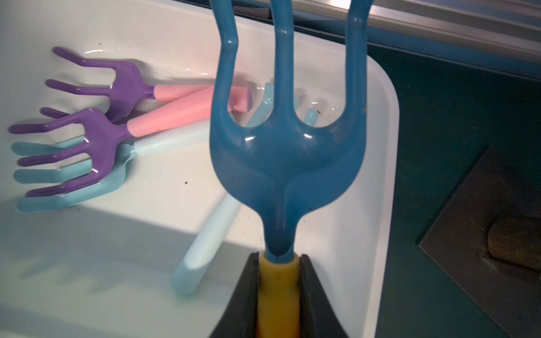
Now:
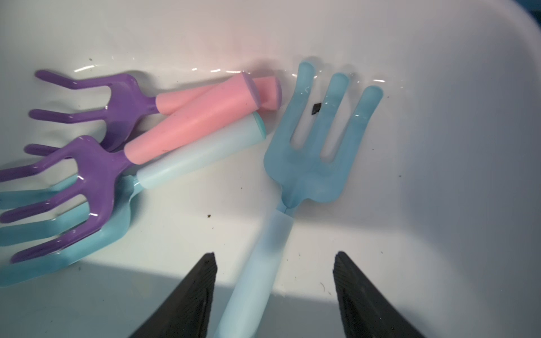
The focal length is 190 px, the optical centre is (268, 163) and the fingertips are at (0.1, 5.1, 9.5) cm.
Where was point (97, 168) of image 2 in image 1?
[102, 134]
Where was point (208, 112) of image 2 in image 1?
[194, 106]
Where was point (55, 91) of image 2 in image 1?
[66, 65]
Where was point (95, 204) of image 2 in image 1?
[97, 162]
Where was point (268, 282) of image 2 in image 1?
[222, 232]
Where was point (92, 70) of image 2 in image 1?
[100, 53]
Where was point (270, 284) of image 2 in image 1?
[223, 234]
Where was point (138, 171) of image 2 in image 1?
[135, 142]
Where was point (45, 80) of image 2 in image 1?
[59, 56]
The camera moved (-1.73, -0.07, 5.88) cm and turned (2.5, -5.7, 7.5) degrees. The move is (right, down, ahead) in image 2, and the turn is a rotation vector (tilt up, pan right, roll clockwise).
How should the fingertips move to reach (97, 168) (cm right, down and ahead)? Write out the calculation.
In image 1: (102, 134)
Lens distortion: small
Corrected for the turn = (102, 134) rotated by (-2.5, 5.7, -7.5) degrees = (132, 163)
Parallax in x = 132 - 97 = 35 px
Pixels from centre = 132 - 268 = -136 px
Depth = (focal length × move right - pixels from centre × move ahead) / parallax = (190 × (-1.73) - (-136) × 5.88) / 35 = (-328.7 - (-799.68)) / 35 = 470.98 / 35 = 13.5 cm
Right of the camera = (x - centre x) × depth / focal length = (97 - 268) × 13.5 / 190 = -12.2 cm
Down from the camera = (y - centre y) × depth / focal length = (168 - 163) × 13.5 / 190 = 0.4 cm
Offset = (right, down, depth) - fingertips = (-12.2, 0.4, 13.5) - (0.1, 5.1, 9.5) = (-12.3, -4.7, 4.0) cm
Would the fingertips close on that exact spot? no
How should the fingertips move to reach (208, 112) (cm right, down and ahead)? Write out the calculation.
In image 1: (194, 106)
Lens distortion: small, but non-square pixels can throw off triangulation
Depth by eye ≈ 12.8 cm
Right of the camera ≈ -4.1 cm
Down from the camera ≈ -3.2 cm
Offset = (right, down, depth) - fingertips = (-4.1, -3.2, 12.8) - (0.1, 5.1, 9.5) = (-4.2, -8.3, 3.3) cm
Would the fingertips close on that exact spot? no
